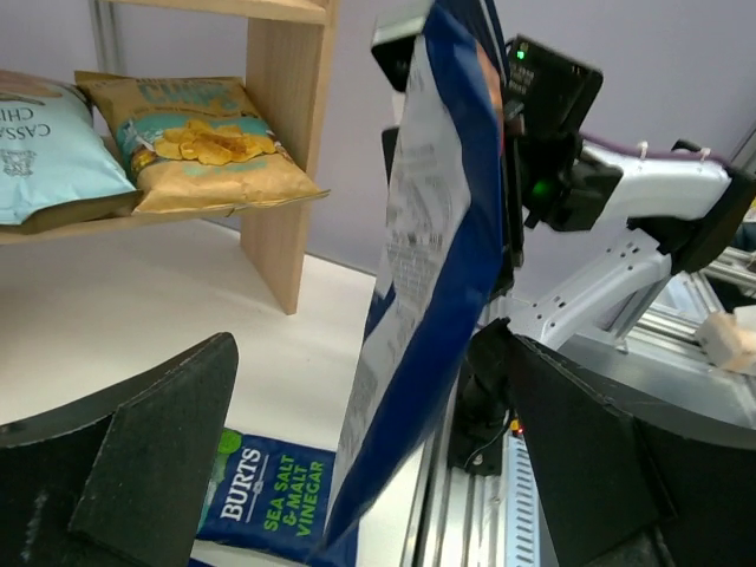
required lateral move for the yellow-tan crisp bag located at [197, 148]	left
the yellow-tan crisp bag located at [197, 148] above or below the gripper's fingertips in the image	above
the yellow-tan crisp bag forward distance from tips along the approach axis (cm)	35.4
